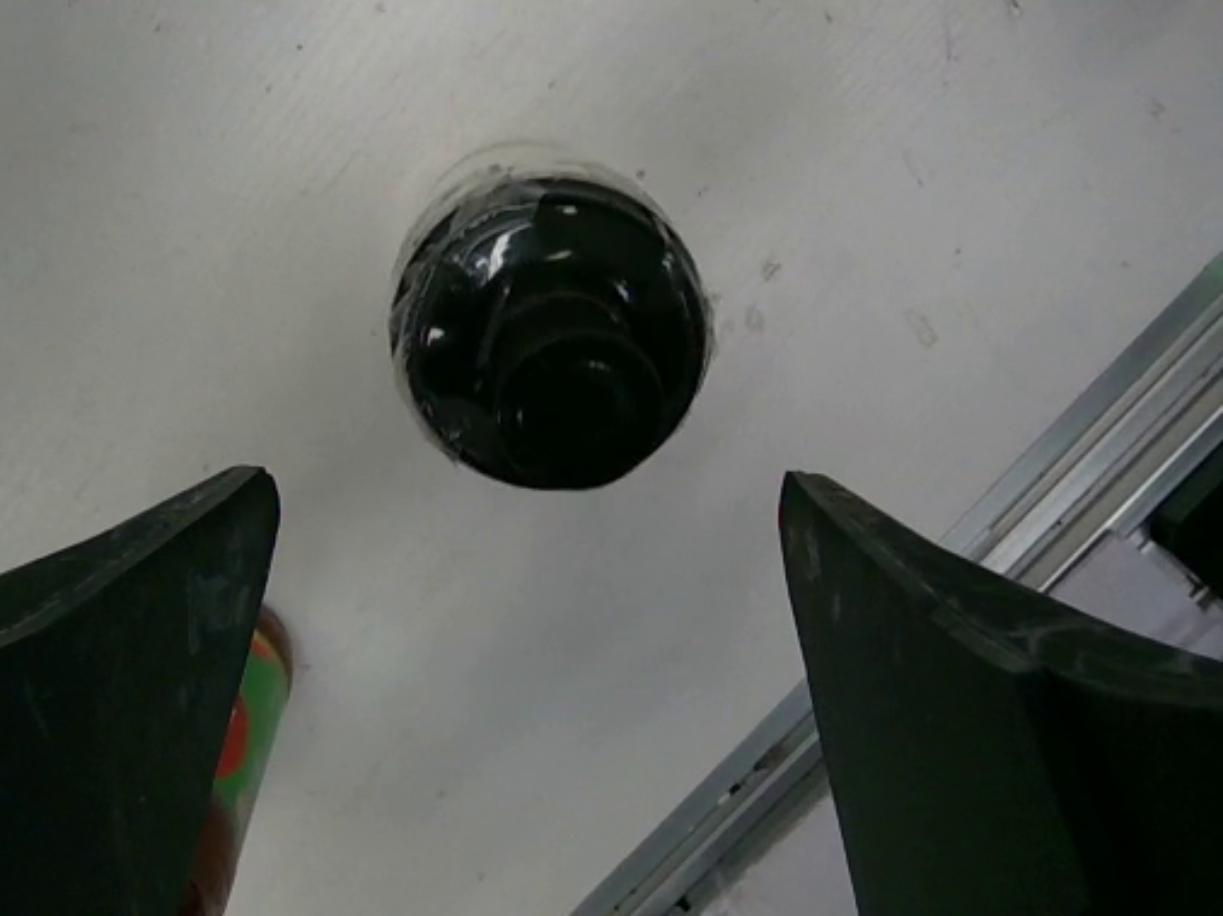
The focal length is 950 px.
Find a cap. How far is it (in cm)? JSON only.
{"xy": [549, 341], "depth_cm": 13.5}
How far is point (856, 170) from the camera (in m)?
0.274
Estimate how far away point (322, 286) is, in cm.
27.0
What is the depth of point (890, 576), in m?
0.098
